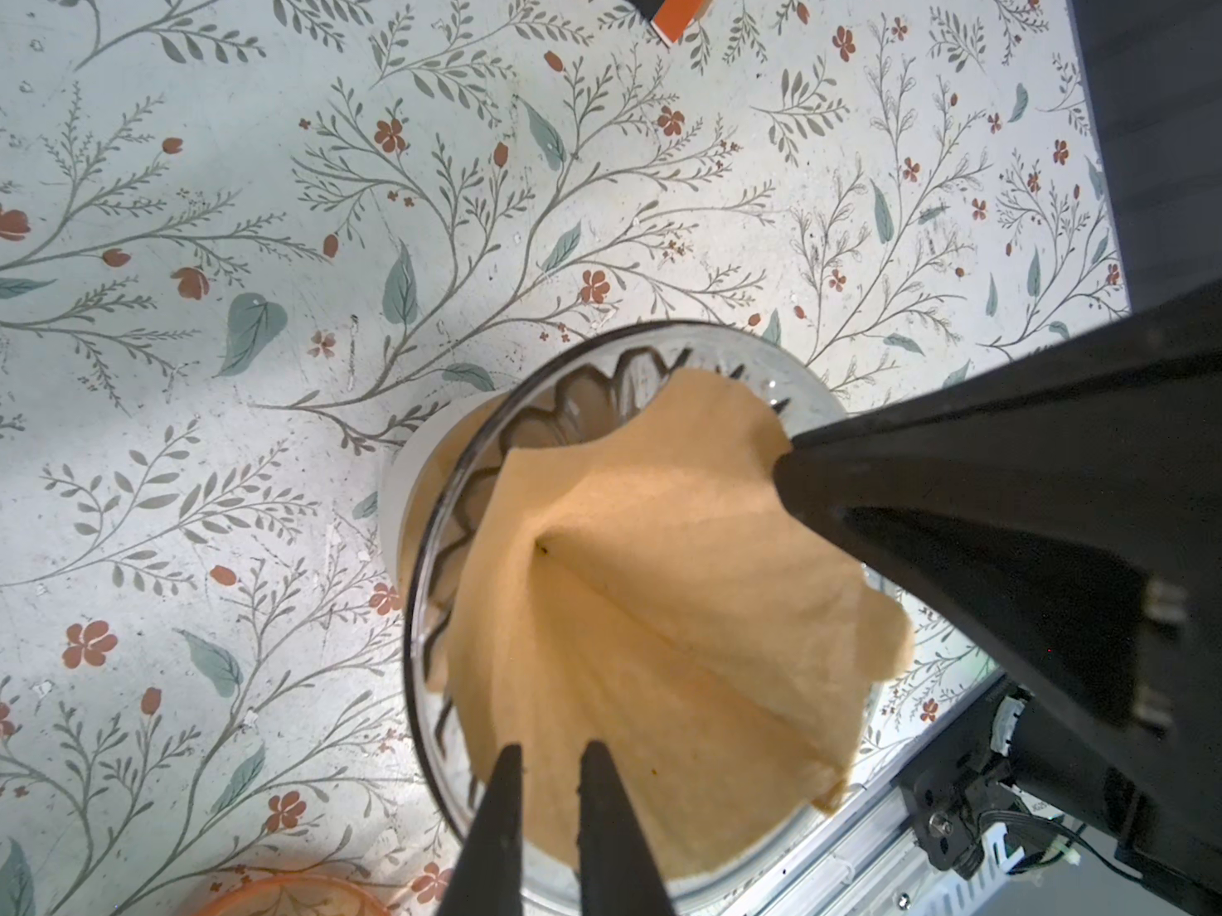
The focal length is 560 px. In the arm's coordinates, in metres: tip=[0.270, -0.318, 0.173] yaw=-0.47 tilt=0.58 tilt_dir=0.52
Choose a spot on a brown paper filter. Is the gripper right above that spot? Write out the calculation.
Brown paper filter: pixel (713, 704)
Where the gripper would land: (509, 725)
Error right in the image ≈ 0.053 m
Error up in the image ≈ -0.005 m (measured parallel to the ground, though from here the point appears above the landing spot)
Image right, in the arm's axes = (cos(yaw), sin(yaw)) = (cos(-0.47), sin(-0.47)) = (0.892, -0.453)
Image up, in the arm's axes = (-sin(yaw), cos(yaw)) = (0.453, 0.892)
Move = error right × image right + error up × image up = 0.053 × (0.892, -0.453) + (-0.005) × (0.453, 0.892) = (0.045, -0.028) m
New position = tip + move = (0.270, -0.318) + (0.045, -0.028) = (0.315, -0.346) m
Length of the move = √(0.045² + (-0.028)²) = 0.053 m
Lined up (within 0.02 m)? 0.053 ≥ 0.02, so no
